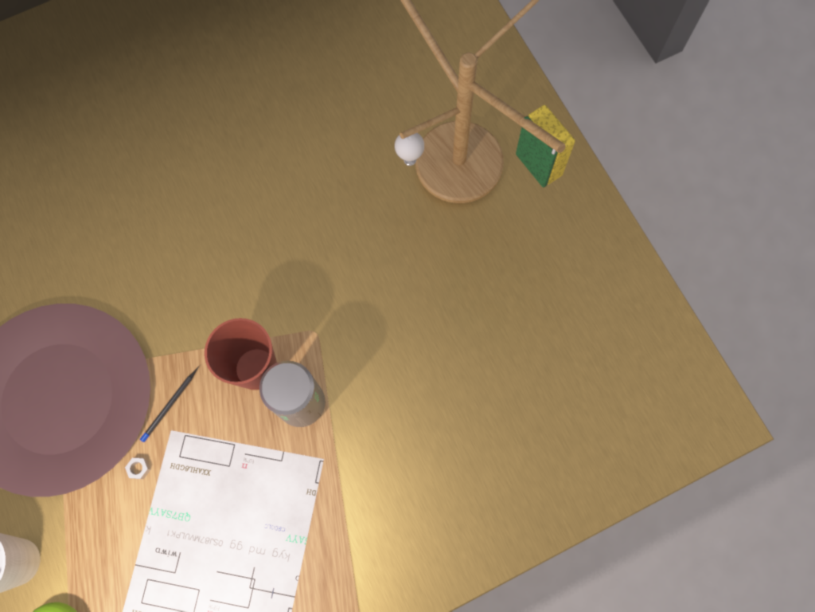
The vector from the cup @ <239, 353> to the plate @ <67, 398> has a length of 0.242 m.
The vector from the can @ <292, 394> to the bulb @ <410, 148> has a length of 0.334 m.
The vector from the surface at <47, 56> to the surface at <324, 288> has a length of 0.585 m.
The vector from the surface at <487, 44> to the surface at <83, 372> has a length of 0.684 m.
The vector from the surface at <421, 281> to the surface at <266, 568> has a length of 0.432 m.
